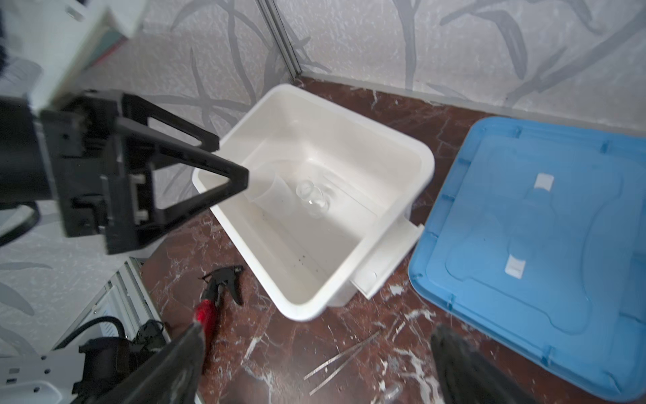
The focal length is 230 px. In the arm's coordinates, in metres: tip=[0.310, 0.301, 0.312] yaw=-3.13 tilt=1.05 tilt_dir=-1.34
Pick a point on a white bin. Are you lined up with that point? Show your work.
White bin: at (313, 260)
Spot straight below the gripper: (386, 345)
Offset right in the image ≈ -0.112 m
Offset up in the image ≈ 0.133 m
Image right, in the arm's axes = (cos(yaw), sin(yaw)) = (cos(-3.13), sin(-3.13)) = (-1.000, -0.012)
Image up, in the arm's axes = (-sin(yaw), cos(yaw)) = (0.012, -1.000)
Move = offset right * image right + offset up * image up = -0.112 * (-1.000, -0.012) + 0.133 * (0.012, -1.000) = (0.114, -0.132) m
New position = tip + move = (0.310, 0.301) + (0.114, -0.132) = (0.424, 0.169) m
Distance to move = sqrt(0.114^2 + (-0.132)^2) = 0.174 m
Lined up (within 0.02 m)? 0.174 >= 0.02, so no
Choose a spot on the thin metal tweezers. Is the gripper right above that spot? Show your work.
Thin metal tweezers: at (353, 349)
Spot straight below the gripper: (386, 345)
Offset right in the image ≈ -0.049 m
Offset up in the image ≈ -0.005 m
Image right, in the arm's axes = (cos(yaw), sin(yaw)) = (cos(-3.13), sin(-3.13)) = (-1.000, -0.012)
Image up, in the arm's axes = (-sin(yaw), cos(yaw)) = (0.012, -1.000)
Move = offset right * image right + offset up * image up = -0.049 * (-1.000, -0.012) + (-0.005) * (0.012, -1.000) = (0.049, 0.006) m
New position = tip + move = (0.310, 0.301) + (0.049, 0.006) = (0.359, 0.307) m
Distance to move = sqrt(0.049^2 + 0.006^2) = 0.049 m
Lined up (within 0.02 m)? 0.049 >= 0.02, so no
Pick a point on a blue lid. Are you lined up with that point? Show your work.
Blue lid: at (530, 254)
Spot straight below the gripper: (386, 345)
Offset right in the image ≈ 0.214 m
Offset up in the image ≈ 0.100 m
Image right, in the arm's axes = (cos(yaw), sin(yaw)) = (cos(-3.13), sin(-3.13)) = (-1.000, -0.012)
Image up, in the arm's axes = (-sin(yaw), cos(yaw)) = (0.012, -1.000)
Move = offset right * image right + offset up * image up = 0.214 * (-1.000, -0.012) + 0.100 * (0.012, -1.000) = (-0.213, -0.103) m
New position = tip + move = (0.310, 0.301) + (-0.213, -0.103) = (0.097, 0.198) m
Distance to move = sqrt((-0.213)^2 + (-0.103)^2) = 0.237 m
Lined up (within 0.02 m)? 0.237 >= 0.02, so no
